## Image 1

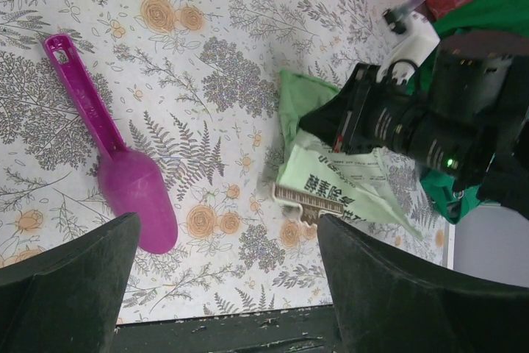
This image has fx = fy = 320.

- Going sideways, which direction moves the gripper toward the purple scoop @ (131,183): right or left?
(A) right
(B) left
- B
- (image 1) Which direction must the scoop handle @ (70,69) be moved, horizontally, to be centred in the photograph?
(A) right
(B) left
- A
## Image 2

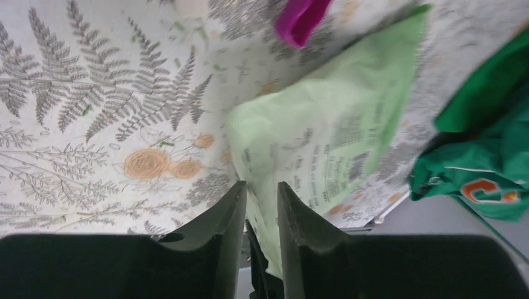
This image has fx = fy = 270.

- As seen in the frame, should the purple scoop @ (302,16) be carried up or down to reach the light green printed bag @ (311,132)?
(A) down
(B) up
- A
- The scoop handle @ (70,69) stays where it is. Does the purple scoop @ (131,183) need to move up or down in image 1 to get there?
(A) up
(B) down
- A
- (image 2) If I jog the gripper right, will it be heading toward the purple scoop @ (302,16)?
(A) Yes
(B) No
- A
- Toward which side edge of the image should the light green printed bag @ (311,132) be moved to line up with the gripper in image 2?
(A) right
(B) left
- B
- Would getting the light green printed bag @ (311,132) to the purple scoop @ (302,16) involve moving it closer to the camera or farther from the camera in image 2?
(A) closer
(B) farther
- A
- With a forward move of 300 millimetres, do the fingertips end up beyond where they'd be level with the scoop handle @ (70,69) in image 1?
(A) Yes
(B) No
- A
